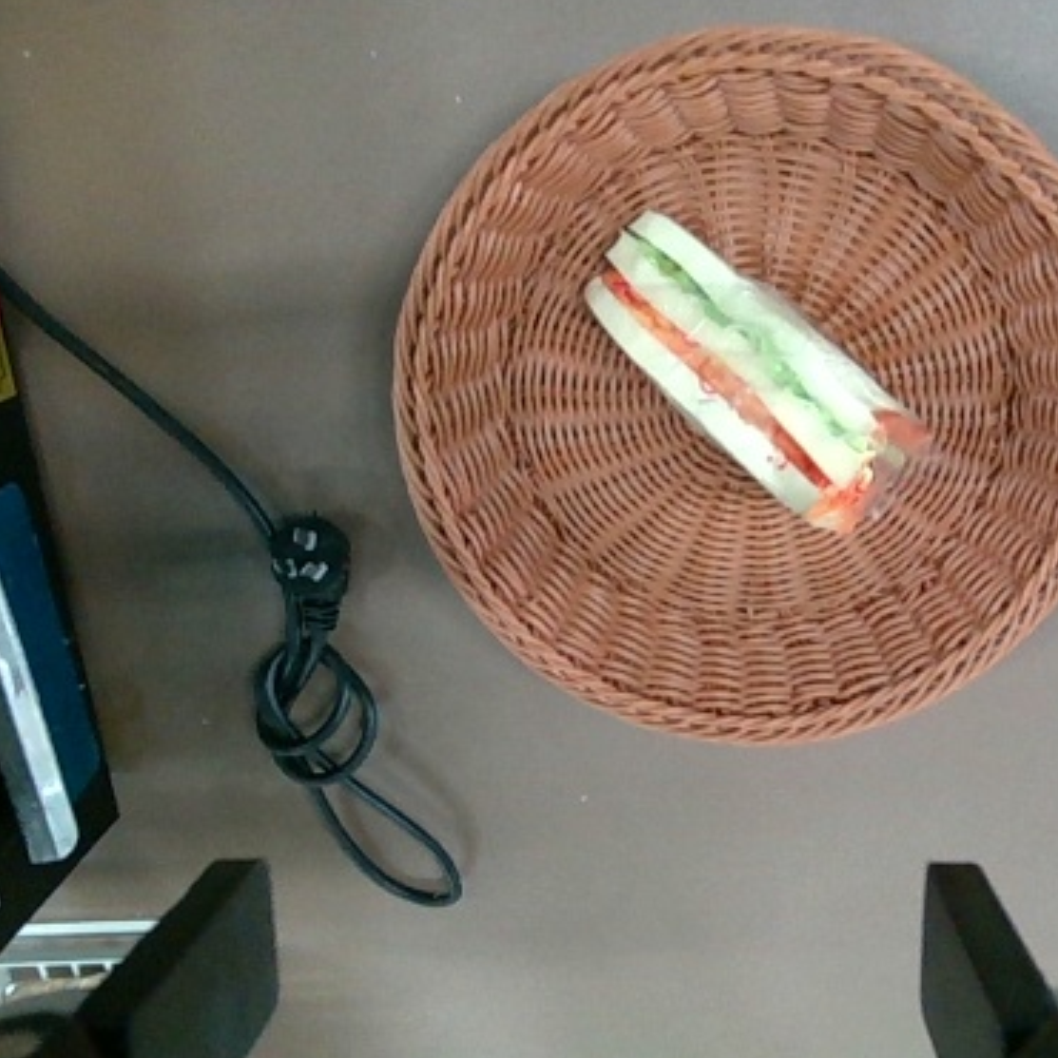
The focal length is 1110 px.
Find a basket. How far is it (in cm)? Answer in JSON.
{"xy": [842, 166], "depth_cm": 44.4}
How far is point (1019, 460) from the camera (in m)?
0.473
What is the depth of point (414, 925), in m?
0.610
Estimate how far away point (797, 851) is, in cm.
57.9
